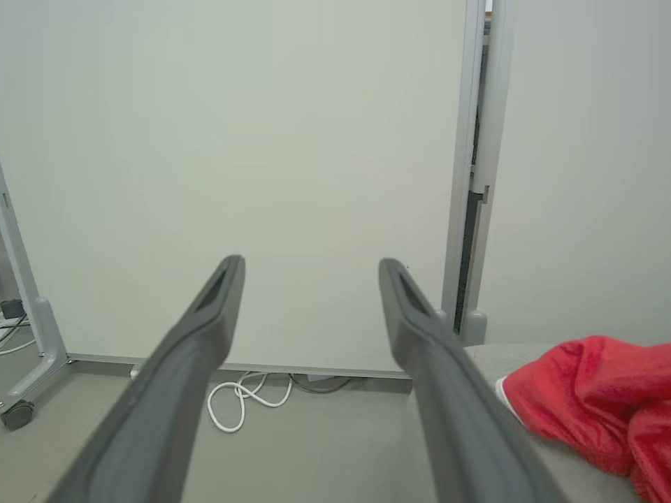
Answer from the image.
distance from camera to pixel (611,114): 57.3 centimeters
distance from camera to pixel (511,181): 62.6 centimeters
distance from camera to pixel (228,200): 67.6 centimeters
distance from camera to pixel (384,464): 65.6 centimeters
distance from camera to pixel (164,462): 5.5 centimeters
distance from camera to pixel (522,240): 66.4 centimeters
